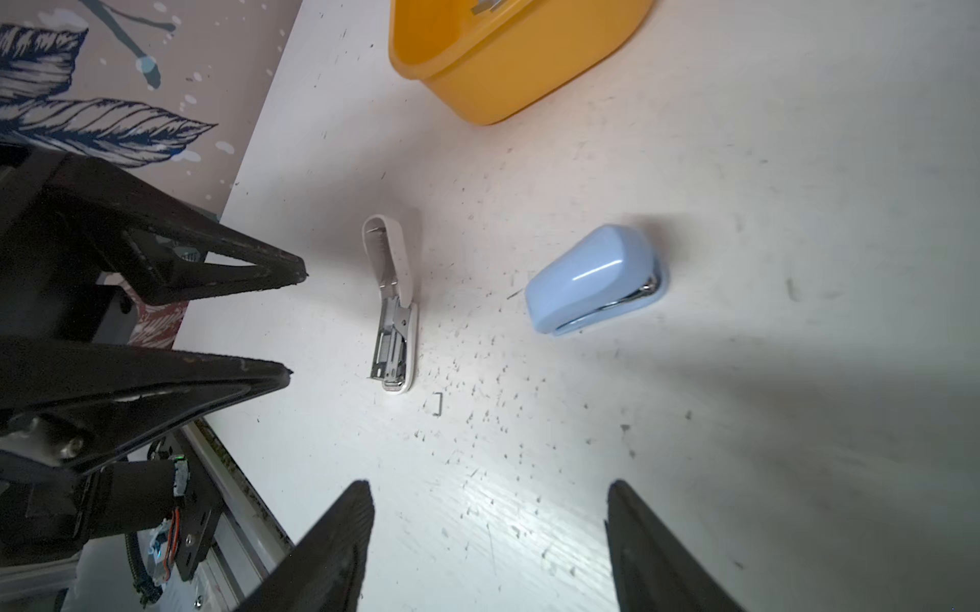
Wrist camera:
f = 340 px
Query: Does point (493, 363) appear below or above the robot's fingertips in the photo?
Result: above
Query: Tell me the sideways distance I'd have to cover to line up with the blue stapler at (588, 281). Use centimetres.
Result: right: 4
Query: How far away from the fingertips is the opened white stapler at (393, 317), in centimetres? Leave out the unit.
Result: 15
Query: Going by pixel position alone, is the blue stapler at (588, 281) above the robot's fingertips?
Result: yes
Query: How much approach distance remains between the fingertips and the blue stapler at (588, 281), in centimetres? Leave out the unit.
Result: 6
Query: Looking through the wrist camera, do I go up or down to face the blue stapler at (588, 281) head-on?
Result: up
